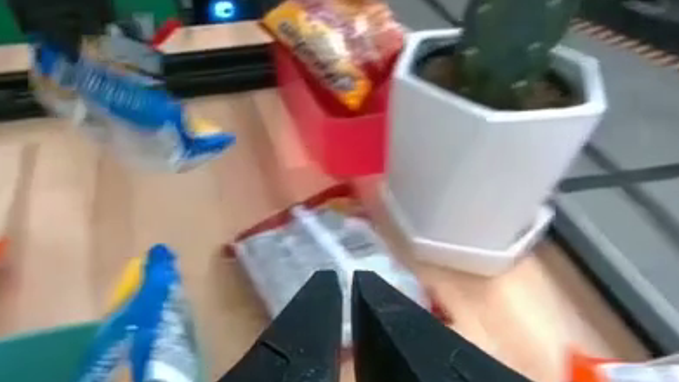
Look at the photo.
1. Now determine: the surface at (x=408, y=356) or the surface at (x=68, y=52), which is farther from the camera? Answer in a sentence.
The more distant is the surface at (x=68, y=52).
2. Now determine: the surface at (x=247, y=80) or the surface at (x=132, y=309), which is farther from the camera? Answer in a sentence.
The more distant is the surface at (x=247, y=80).
3. Now determine: the surface at (x=219, y=21) or the surface at (x=82, y=35), which is farther from the camera? Answer in a sentence.
The more distant is the surface at (x=219, y=21).
4. If you stretched a string from the surface at (x=219, y=21) straight to the surface at (x=408, y=356), how long would it be? Tell me briefly.
Somewhere around 2.084 metres.
